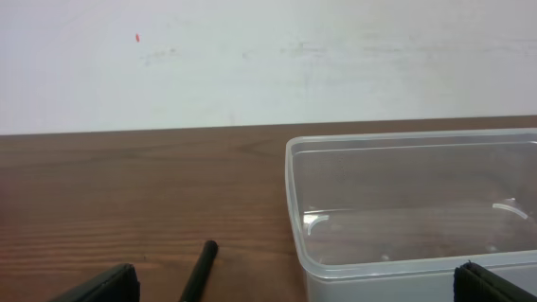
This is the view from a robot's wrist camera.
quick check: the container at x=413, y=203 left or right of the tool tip Right
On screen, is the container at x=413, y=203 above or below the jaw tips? Above
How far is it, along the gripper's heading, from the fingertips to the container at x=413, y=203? 10.4 in
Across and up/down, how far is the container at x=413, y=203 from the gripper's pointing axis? 5.5 in to the right; 5.5 in down
